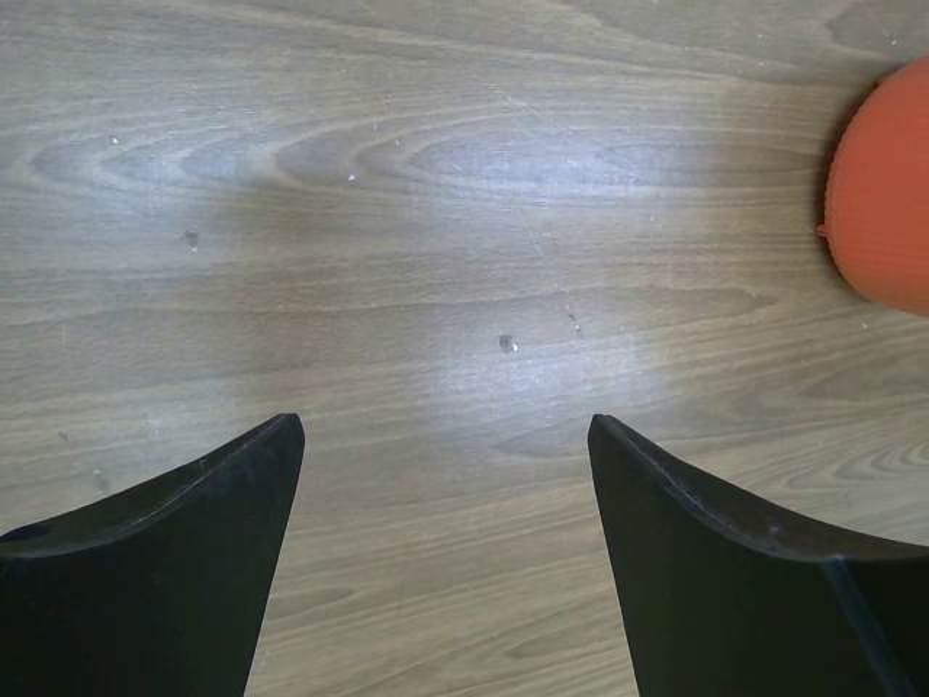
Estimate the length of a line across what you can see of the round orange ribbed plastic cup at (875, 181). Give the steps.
Actual size ≈ 11.3 cm
Edges: (875, 92), (875, 299)
Apparent size = 299 - 92 = 207 px
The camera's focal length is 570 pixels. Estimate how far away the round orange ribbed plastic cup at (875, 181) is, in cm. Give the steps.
Distance = focal length · actual size / apparent size = 570 · 11.3 / 207 = 31.1 cm
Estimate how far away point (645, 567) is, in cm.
10.5
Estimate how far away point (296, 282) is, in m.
0.250
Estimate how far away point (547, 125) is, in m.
0.270
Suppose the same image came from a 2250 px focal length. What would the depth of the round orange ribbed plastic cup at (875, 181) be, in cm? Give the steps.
Distance = focal length · actual size / apparent size = 2250 · 11.3 / 207 = 122.8 cm
